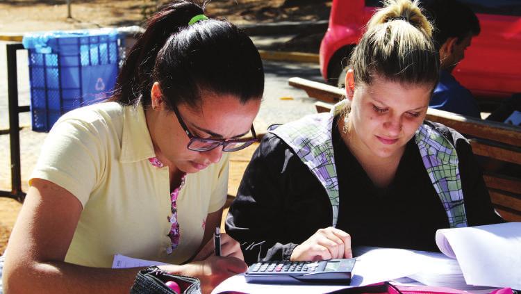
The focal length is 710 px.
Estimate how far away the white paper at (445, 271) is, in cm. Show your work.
Endpoints: (407, 276), (494, 287)
Physical size ≈ 22.8 cm
Apparent size = √((494 − 407)² + (287 − 276)²) = 88 px
Depth = focal length × physical size ÷ apparent size = 710 × 22.8 ÷ 88 = 184.0 cm
